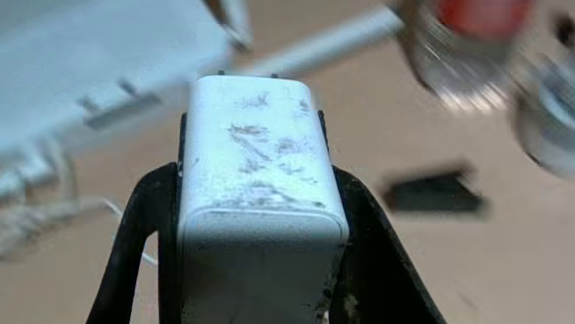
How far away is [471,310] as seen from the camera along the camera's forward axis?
344 millimetres

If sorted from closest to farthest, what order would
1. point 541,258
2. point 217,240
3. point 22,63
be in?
point 217,240
point 541,258
point 22,63

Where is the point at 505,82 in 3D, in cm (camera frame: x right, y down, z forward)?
(15.1, -5.5, 44.5)

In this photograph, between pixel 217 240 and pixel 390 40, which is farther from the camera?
pixel 390 40

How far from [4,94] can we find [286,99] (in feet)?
1.259

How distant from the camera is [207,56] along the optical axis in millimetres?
437

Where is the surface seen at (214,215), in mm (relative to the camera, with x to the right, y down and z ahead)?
(-12, 9, 93)

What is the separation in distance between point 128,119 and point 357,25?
19.3 cm

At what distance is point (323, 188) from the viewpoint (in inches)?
3.99

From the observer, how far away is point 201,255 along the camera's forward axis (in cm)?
9.6

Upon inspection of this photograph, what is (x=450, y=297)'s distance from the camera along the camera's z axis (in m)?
0.349

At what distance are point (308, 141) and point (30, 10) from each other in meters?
0.433

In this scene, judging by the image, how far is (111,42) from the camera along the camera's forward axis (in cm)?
45.6

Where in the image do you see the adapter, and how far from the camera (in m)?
(256, 230), 0.095 m

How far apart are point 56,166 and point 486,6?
1.030 feet

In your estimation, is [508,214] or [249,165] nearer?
[249,165]

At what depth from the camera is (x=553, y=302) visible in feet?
1.129

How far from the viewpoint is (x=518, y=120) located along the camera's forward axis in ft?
1.398
